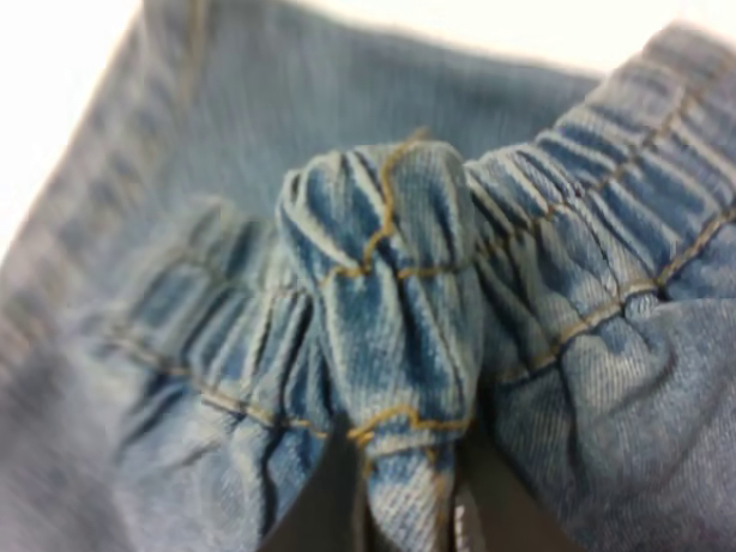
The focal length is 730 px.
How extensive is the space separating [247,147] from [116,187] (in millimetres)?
41

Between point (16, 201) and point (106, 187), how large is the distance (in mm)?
39

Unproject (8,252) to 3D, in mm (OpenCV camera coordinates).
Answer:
(-108, -7, 224)

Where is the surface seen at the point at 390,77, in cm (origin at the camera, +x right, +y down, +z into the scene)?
(0.6, -5.8, 21.4)

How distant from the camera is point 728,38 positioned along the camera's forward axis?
0.629 feet

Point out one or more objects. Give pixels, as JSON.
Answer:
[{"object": "elastic waistband", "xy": [393, 304]}]

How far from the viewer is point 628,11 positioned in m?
0.211

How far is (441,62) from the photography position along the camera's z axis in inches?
8.44

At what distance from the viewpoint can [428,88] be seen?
21.1 cm

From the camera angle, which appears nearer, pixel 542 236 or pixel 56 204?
pixel 542 236

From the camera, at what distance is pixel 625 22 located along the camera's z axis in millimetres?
210

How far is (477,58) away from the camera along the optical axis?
212 millimetres

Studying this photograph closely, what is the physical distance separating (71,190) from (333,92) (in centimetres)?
8.5

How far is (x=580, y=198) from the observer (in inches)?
6.90

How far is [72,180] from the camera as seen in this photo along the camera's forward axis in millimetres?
225

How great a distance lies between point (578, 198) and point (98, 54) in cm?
16.3

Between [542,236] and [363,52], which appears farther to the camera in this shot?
[363,52]
